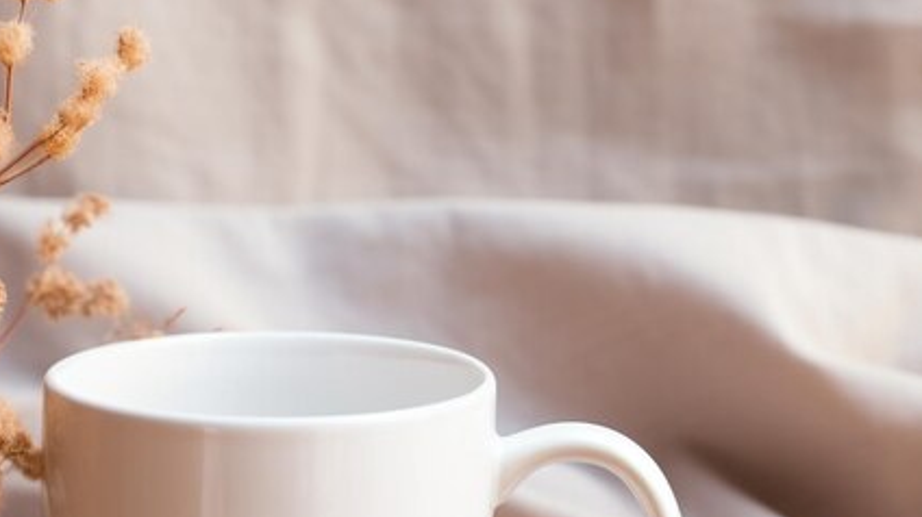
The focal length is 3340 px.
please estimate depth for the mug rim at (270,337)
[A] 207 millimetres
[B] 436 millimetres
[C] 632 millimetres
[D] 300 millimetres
[C] 632 millimetres

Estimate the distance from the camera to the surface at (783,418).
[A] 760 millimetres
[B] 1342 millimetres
[A] 760 millimetres

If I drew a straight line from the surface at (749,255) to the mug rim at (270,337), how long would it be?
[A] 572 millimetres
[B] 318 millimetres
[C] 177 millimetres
[C] 177 millimetres

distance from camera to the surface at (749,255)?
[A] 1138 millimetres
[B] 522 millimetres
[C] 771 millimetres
[C] 771 millimetres

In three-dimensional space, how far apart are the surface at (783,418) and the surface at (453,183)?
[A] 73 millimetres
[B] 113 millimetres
[B] 113 millimetres

